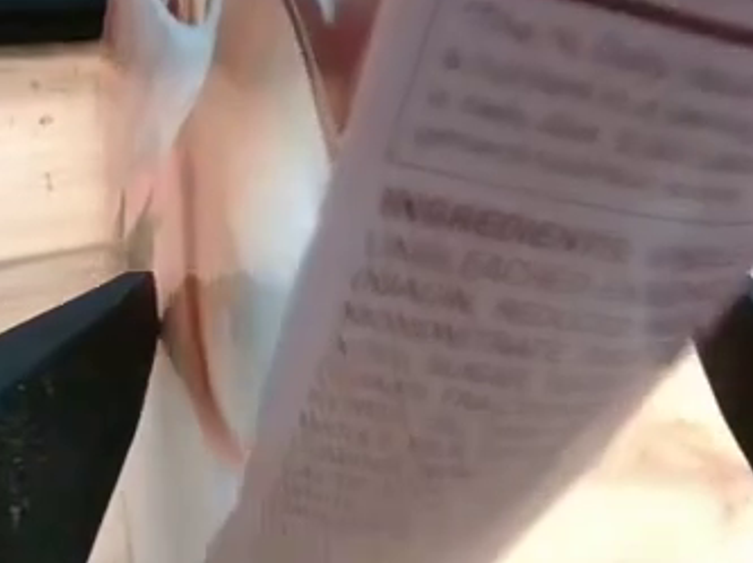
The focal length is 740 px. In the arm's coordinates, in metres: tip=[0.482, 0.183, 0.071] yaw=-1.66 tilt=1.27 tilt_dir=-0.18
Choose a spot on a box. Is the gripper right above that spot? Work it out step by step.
Box: pixel (534, 170)
Where the gripper would land: (309, 532)
Gap right in the picture ~ -0.010 m (measured parallel to the ground, though from here the point appears right of the landing spot)
Gap up in the picture ~ -0.027 m (measured parallel to the ground, though from here the point appears above the landing spot)
Picture right, in the arm's axes = (cos(yaw), sin(yaw)) = (cos(-1.66), sin(-1.66)) = (-0.089, -0.996)
Picture up, in the arm's axes = (-sin(yaw), cos(yaw)) = (0.996, -0.089)
Move = gap right * picture right + gap up * picture up = -0.010 * (-0.089, -0.996) + (-0.027) * (0.996, -0.089) = (-0.026, 0.012) m
New position = tip + move = (0.482, 0.183) + (-0.026, 0.012) = (0.456, 0.195) m
Length of the move = sqrt((-0.026)**2 + 0.012**2) = 0.029 m
Lined up (within 0.02 m)? 0.029 >= 0.02, so no
